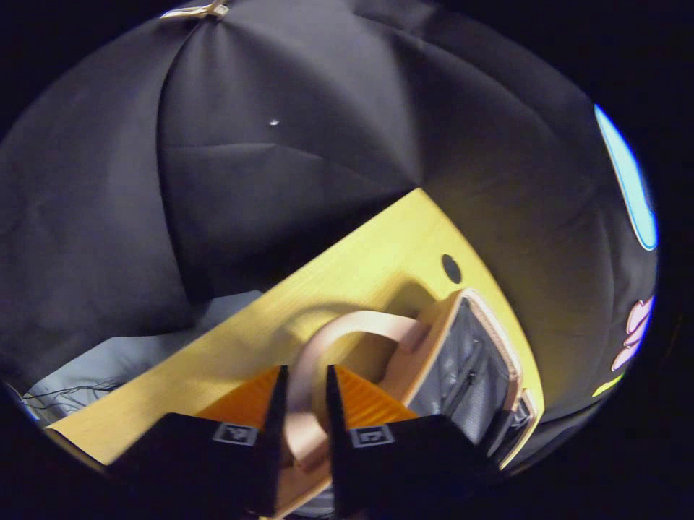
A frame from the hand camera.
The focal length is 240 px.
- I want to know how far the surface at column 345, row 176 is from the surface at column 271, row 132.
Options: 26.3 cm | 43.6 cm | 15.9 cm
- 15.9 cm
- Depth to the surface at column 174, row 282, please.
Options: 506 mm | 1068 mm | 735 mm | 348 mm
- 348 mm
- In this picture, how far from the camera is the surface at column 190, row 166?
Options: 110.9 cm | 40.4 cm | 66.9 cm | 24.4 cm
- 24.4 cm
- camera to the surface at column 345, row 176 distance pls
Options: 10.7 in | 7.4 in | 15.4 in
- 15.4 in
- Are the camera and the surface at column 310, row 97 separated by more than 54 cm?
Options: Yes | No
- No
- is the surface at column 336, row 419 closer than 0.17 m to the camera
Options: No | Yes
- Yes
